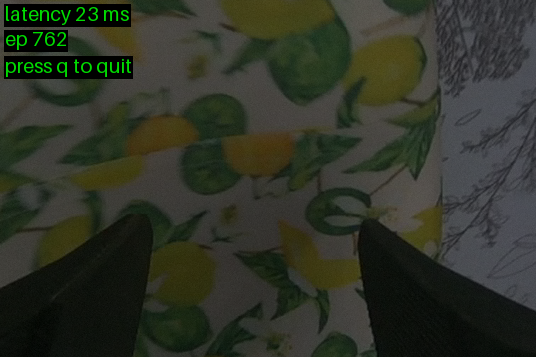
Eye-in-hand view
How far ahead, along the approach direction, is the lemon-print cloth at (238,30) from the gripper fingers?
about 2.9cm

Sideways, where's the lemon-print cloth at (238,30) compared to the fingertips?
0.3cm to the left

